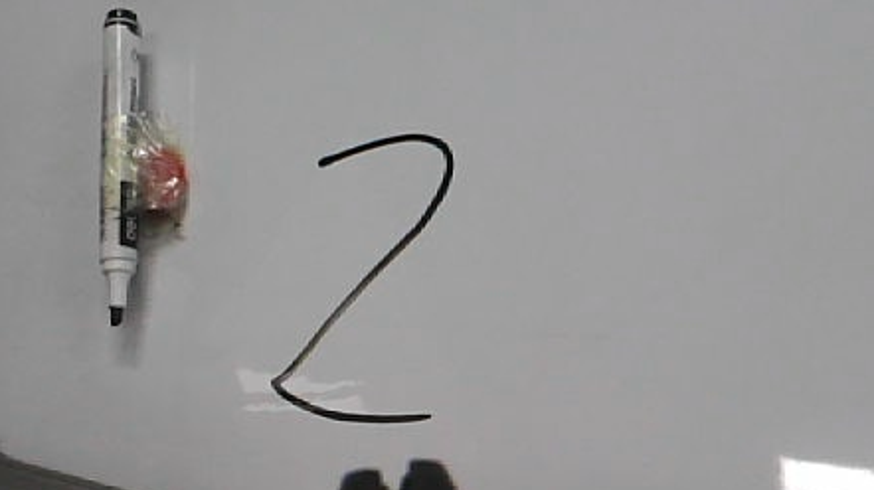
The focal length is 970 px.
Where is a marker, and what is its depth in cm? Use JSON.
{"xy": [119, 172], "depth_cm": 39.9}
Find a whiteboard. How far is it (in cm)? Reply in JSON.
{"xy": [716, 251], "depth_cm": 31.1}
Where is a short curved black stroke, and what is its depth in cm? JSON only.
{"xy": [396, 139], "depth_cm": 37.3}
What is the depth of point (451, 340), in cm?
34.5
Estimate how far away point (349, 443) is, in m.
0.353
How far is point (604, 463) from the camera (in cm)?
31.2
